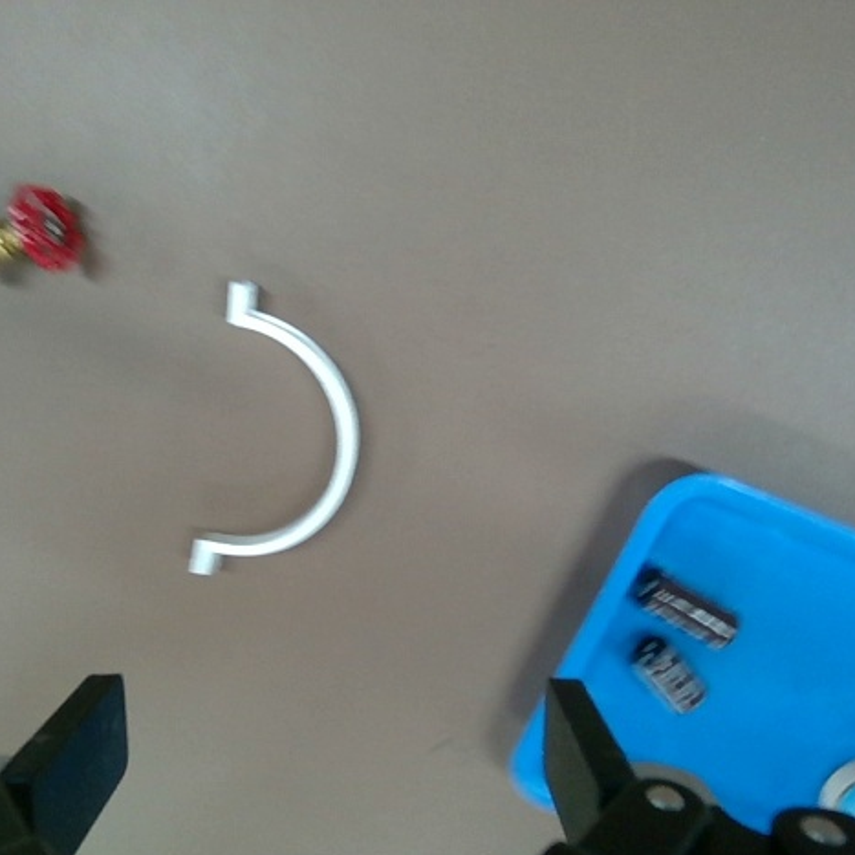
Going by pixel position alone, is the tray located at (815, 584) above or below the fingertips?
Above.
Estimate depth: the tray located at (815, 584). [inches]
18.5 inches.
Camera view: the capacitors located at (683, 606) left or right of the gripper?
Right.
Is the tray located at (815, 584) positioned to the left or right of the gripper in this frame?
Right.
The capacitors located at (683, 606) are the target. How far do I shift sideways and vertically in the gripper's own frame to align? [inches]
8.1 inches to the right, 2.6 inches down.
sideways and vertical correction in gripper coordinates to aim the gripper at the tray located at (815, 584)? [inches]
11.9 inches to the right, 2.2 inches down.
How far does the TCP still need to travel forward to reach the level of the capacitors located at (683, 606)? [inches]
11.2 inches.
